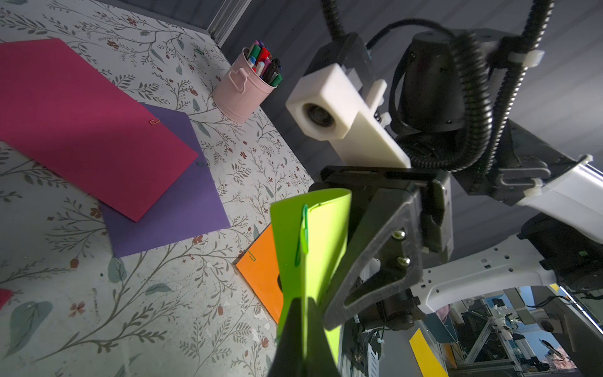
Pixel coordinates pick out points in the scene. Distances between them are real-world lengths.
Going straight from the spot at pixel x=426, y=17 to the spot at pixel x=166, y=288 covers 28 inches.
Between the spot at pixel x=345, y=45 and the spot at pixel x=166, y=288, the one closer to the camera is the spot at pixel x=345, y=45.
From the spot at pixel x=345, y=45 to the spot at pixel x=203, y=195 it is 12 inches.
